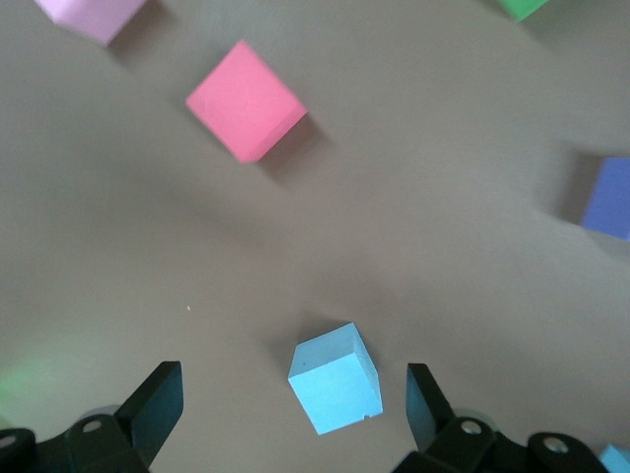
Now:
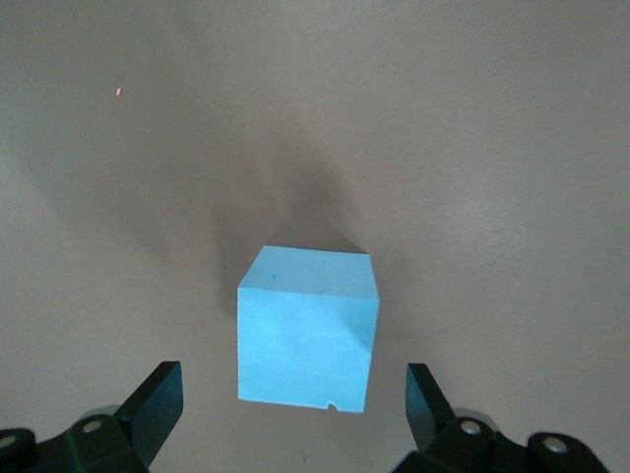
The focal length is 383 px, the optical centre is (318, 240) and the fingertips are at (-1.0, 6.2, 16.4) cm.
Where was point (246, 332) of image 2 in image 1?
[304, 398]
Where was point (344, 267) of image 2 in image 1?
[341, 337]
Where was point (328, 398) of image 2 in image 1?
[363, 412]
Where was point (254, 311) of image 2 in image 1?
[302, 387]
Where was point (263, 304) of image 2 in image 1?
[304, 381]
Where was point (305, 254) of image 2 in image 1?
[318, 340]
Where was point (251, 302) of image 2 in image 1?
[298, 383]
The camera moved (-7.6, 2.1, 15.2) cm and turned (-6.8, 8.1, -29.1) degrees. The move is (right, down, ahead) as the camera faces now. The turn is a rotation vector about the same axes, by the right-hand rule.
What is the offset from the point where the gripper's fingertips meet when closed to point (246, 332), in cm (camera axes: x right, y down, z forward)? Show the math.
Match in image 1: (304, 398)
Lens distortion: small
Without the rotation = (304, 398) rotated by (6.8, -8.1, 29.1) degrees = (189, 313)
Disparity in x = 189 − 246 = -57 px
Pixels from centre = 189 − 318 = -129 px
Depth = (focal length × move right − pixels from centre × move ahead) / disparity = (383 × (-7.6) − (-129) × 15.2) / (-57) = (-2910.8 − (-1960.8)) / (-57) = -950 / (-57) = 16.7 cm
Right of the camera = (x − centre x) × depth / focal length = (246 − 318) × 16.7 / 383 = -3.1 cm
Down from the camera = (y − centre y) × depth / focal length = (332 − 240) × 16.7 / 383 = 4.0 cm
From the fingertips = (right, down, depth) − fingertips = (-3.1, 4.0, 16.7) − (-1.0, 6.2, 16.4) = (-2.1, -2.2, 0.3) cm
Between the fingers? no
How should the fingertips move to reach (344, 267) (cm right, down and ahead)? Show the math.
Match in image 1: (341, 337)
Lens distortion: small
Without the rotation = (341, 337) rotated by (6.8, -8.1, 29.1) degrees = (251, 278)
Disparity in x = 251 − 344 = -93 px
Pixels from centre = 251 − 318 = -67 px
Depth = (focal length × move right − pixels from centre × move ahead) / disparity = (383 × (-7.6) − (-67) × 15.2) / (-93) = (-2910.8 − (-1018.4)) / (-93) = -1892.4 / (-93) = 20.3 cm
Right of the camera = (x − centre x) × depth / focal length = (344 − 318) × 20.3 / 383 = 1.4 cm
Down from the camera = (y − centre y) × depth / focal length = (267 − 240) × 20.3 / 383 = 1.4 cm
From the fingertips = (right, down, depth) − fingertips = (1.4, 1.4, 20.3) − (-1.0, 6.2, 16.4) = (2.4, -4.8, 3.9) cm
Between the fingers? no
